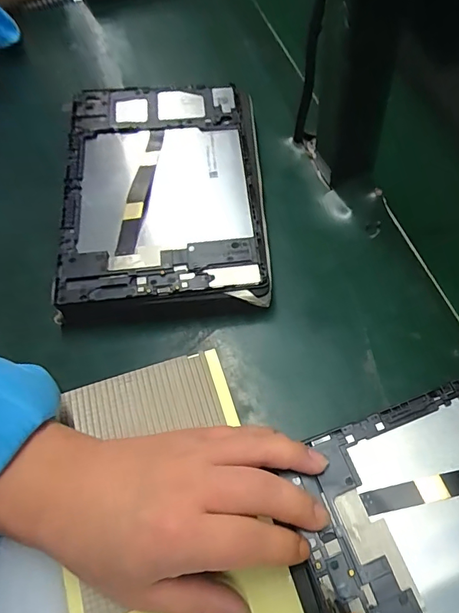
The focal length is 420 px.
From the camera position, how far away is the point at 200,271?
327 mm

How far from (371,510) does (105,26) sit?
1.921ft

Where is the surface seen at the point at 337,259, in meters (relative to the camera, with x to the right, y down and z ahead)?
(0.097, -0.034, 0.354)

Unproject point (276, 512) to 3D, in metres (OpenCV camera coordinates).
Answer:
(0.025, 0.106, 0.195)

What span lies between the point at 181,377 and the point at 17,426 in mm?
108

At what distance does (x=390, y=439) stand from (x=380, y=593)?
0.279 ft

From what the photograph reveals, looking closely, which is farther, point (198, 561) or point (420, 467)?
point (420, 467)

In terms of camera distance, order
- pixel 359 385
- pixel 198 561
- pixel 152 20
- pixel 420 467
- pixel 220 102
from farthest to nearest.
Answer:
pixel 152 20 → pixel 220 102 → pixel 359 385 → pixel 420 467 → pixel 198 561

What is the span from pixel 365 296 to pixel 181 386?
0.16 m

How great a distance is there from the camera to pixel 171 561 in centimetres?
18.2

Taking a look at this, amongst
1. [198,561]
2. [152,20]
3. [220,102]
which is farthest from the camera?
[152,20]

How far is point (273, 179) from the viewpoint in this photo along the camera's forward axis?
1.409ft

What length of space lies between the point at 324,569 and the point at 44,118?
44.6 centimetres

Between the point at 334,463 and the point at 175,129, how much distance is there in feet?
1.07

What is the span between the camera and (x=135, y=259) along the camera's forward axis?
339 millimetres

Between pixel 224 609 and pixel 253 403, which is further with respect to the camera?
pixel 253 403

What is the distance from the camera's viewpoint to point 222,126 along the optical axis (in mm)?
418

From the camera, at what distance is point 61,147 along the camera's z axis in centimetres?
43.0

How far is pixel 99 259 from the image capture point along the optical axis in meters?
0.34

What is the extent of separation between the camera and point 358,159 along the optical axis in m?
0.39

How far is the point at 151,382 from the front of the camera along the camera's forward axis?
12.23 inches

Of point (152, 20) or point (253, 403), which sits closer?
point (253, 403)

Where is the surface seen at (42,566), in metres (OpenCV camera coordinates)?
(-0.104, 0.154, 0.245)
